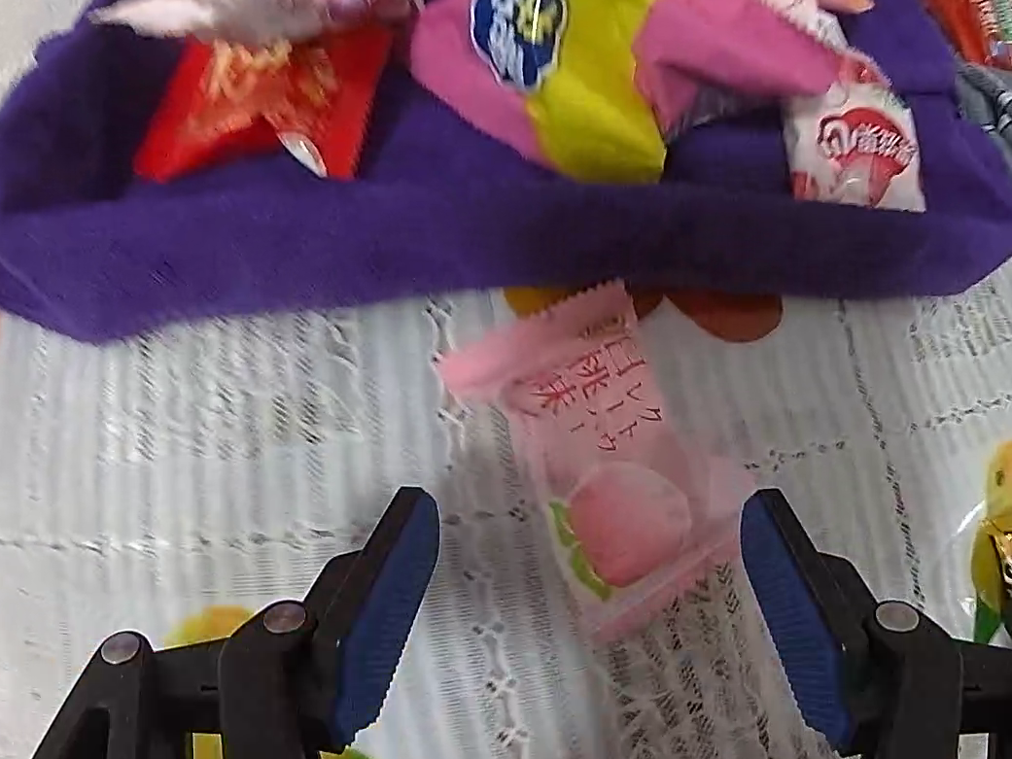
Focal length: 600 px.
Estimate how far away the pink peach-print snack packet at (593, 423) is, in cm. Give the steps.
Real size ≈ 7.3 cm
Edges: (529, 314), (691, 588)
Size in pixels = √((691 - 529)² + (588 - 314)²) = 318 px
Depth = focal length · real size / size in pixels = 600 · 7.3 / 318 = 13.8 cm
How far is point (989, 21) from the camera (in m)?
0.260
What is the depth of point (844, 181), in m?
0.185
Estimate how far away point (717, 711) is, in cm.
12.4
